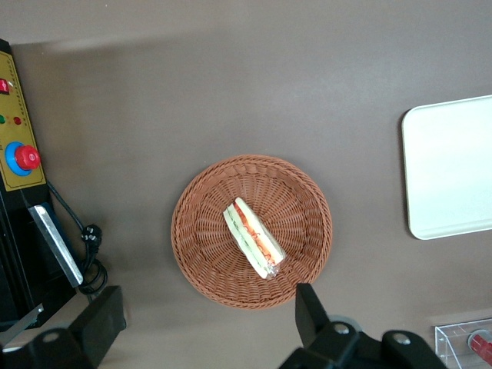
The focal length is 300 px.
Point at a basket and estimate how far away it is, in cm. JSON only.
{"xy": [286, 199], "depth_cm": 57.1}
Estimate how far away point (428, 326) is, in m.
0.64
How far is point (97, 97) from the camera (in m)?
0.55
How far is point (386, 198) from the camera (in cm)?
59.2
